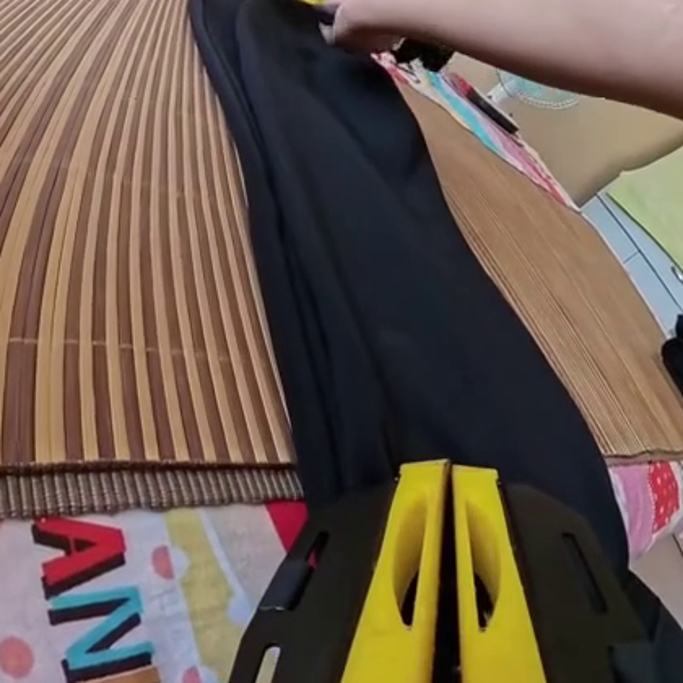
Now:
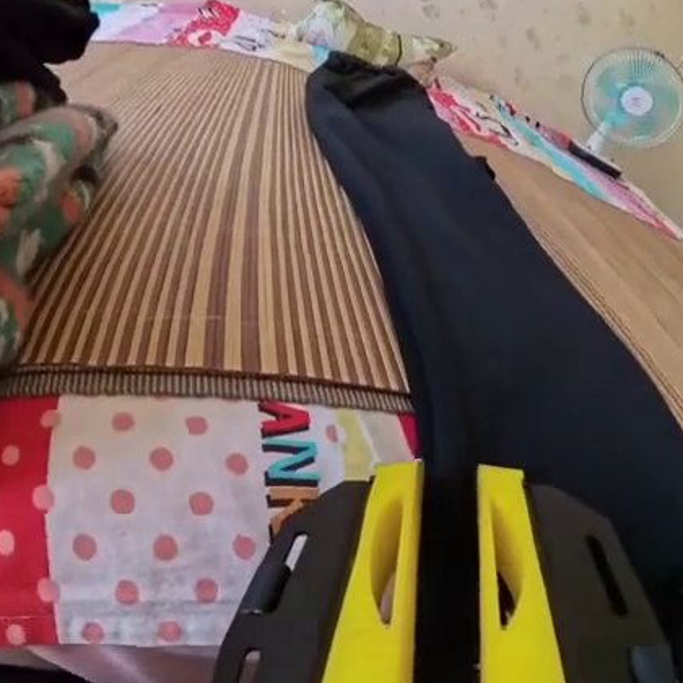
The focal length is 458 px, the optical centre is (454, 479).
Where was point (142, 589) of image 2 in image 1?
out of view
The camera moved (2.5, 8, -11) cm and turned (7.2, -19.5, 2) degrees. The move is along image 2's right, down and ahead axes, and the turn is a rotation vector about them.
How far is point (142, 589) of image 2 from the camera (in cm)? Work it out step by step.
In image 1: out of view, so can't triangulate
Depth ≈ 19.5 cm
